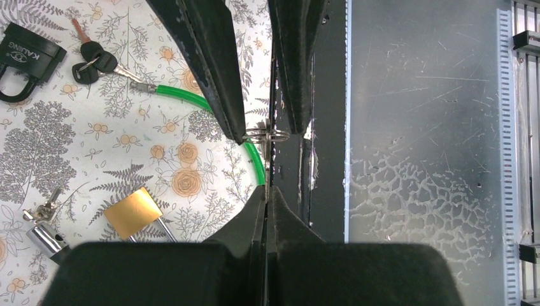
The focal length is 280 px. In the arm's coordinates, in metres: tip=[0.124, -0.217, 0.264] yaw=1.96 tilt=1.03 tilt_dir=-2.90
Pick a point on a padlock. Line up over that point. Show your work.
Padlock: pixel (30, 53)
Where the gripper would land: (225, 192)
Gap right in the picture ≈ -0.235 m
Gap up in the picture ≈ 0.159 m
Picture right, in the arm's axes = (cos(yaw), sin(yaw)) = (cos(1.96), sin(1.96)) = (-0.379, 0.925)
Picture up, in the arm's axes = (-sin(yaw), cos(yaw)) = (-0.925, -0.379)
Move = gap right × picture right + gap up × picture up = -0.235 × (-0.379, 0.925) + 0.159 × (-0.925, -0.379) = (-0.058, -0.278) m
Target = tip + move = (0.124, -0.217) + (-0.058, -0.278) = (0.066, -0.495) m
Distance to move = √((-0.058)² + (-0.278)²) = 0.284 m
Lined up before moving (within 0.02 m)? 0.284 ≥ 0.02, so no
